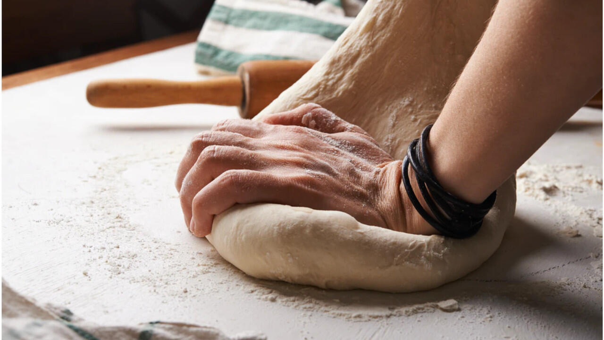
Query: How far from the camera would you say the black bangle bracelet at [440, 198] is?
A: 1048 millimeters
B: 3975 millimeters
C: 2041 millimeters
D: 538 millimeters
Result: D
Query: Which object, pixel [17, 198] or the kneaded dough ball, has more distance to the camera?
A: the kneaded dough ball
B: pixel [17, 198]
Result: B
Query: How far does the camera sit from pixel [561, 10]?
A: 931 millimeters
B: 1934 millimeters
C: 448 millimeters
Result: C
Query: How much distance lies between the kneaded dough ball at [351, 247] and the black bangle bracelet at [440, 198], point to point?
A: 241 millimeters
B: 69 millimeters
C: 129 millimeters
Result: B
